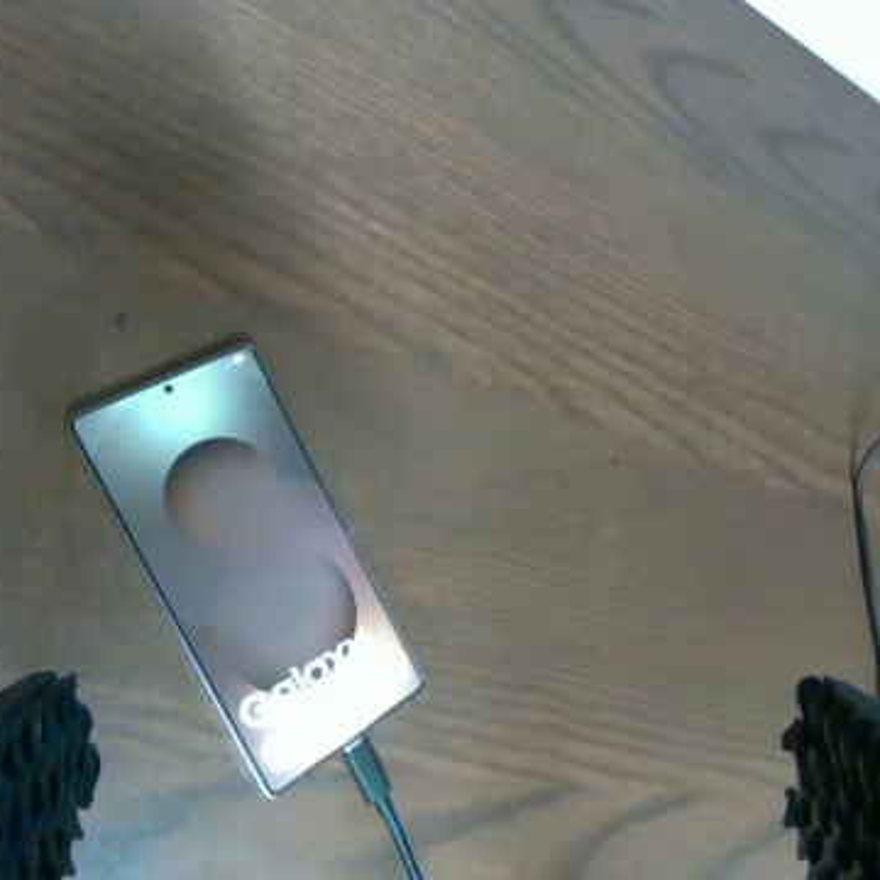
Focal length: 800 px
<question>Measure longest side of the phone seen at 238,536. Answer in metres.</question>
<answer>0.161 m</answer>
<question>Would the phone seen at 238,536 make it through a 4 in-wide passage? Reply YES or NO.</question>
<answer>YES</answer>
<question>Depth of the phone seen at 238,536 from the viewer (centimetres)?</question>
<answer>30.8 cm</answer>
